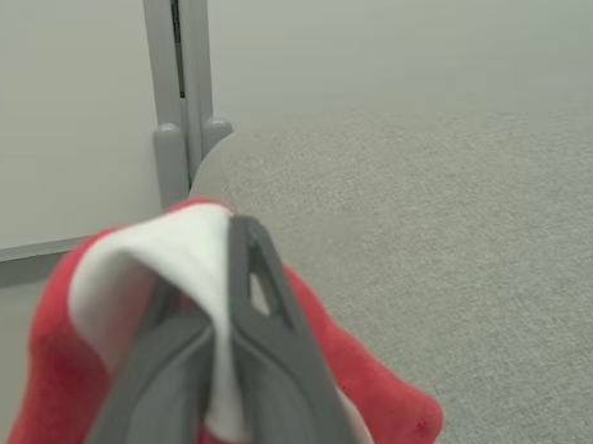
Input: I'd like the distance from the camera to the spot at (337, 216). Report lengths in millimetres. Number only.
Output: 426
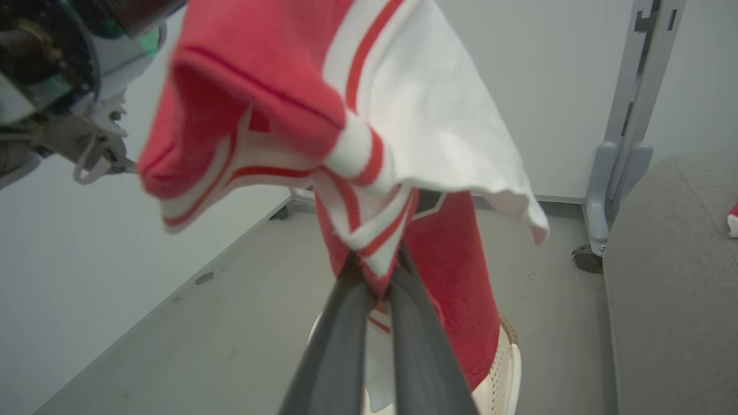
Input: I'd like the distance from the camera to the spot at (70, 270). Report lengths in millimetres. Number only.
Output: 561
